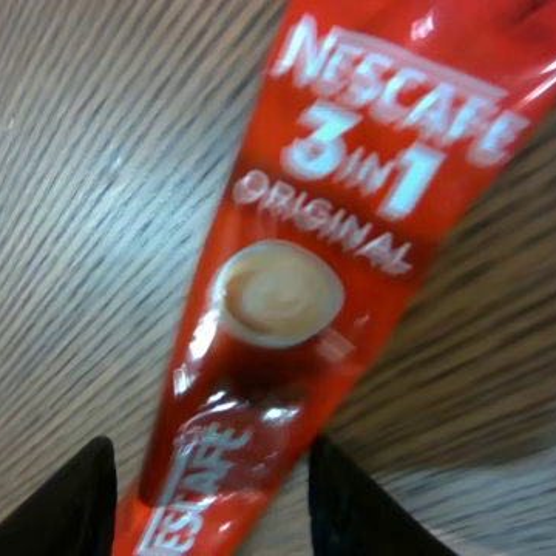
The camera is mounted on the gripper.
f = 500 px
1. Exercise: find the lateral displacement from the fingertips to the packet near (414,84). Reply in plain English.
Seen from the wrist camera, the packet near (414,84) is offset from the fingertips by 2.4 cm to the right.
